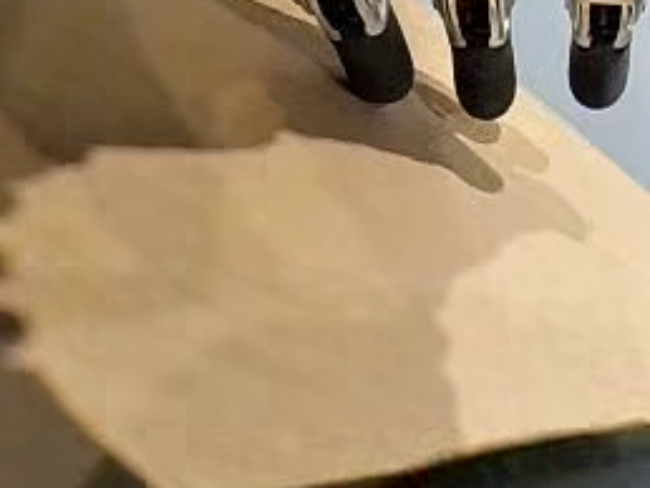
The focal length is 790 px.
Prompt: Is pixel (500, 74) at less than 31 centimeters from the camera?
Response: Yes

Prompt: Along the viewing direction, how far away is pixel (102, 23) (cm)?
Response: 14.6

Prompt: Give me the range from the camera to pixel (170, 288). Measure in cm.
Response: 12.0

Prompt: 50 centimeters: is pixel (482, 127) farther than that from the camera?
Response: No

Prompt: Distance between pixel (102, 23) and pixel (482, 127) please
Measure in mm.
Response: 98

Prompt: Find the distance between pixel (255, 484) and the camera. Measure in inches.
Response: 4.3

